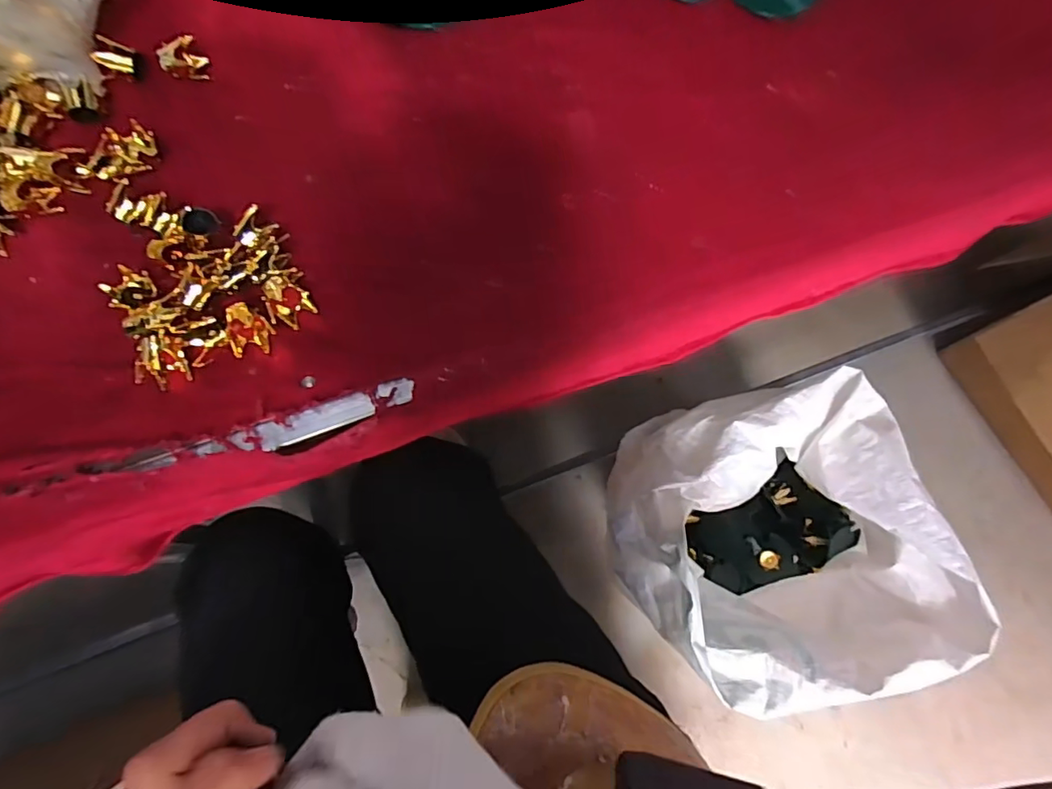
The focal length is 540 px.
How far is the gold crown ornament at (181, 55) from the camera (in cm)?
41.3
